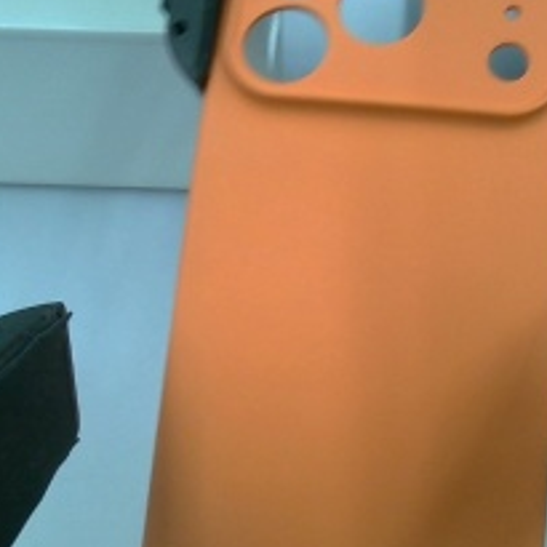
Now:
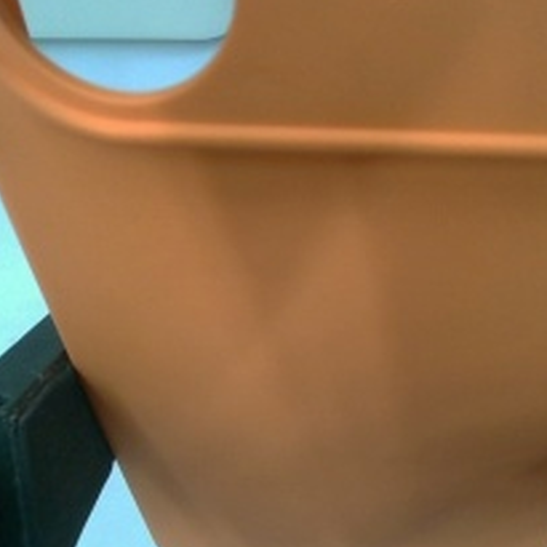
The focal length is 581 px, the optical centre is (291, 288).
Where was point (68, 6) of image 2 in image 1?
[138, 164]
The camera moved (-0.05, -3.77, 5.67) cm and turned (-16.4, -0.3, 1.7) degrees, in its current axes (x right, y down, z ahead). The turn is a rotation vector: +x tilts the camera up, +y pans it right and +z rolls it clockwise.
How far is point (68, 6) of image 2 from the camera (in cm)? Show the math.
Match in image 1: (138, 164)
Lens distortion: small
Without the rotation = (138, 164) rotated by (16.4, 0.3, -1.7) degrees = (118, -21)
Disparity in x = 118 − 68 = 50 px
Pixels from centre = 118 − 291 = -173 px
Depth = (focal length × move right − pixels from centre × move ahead) ÷ disparity = (581 × (-0.05) − (-173) × 5.67) ÷ 50 = (-29.05 − (-980.91)) ÷ 50 = 951.86 ÷ 50 = 19.0 cm
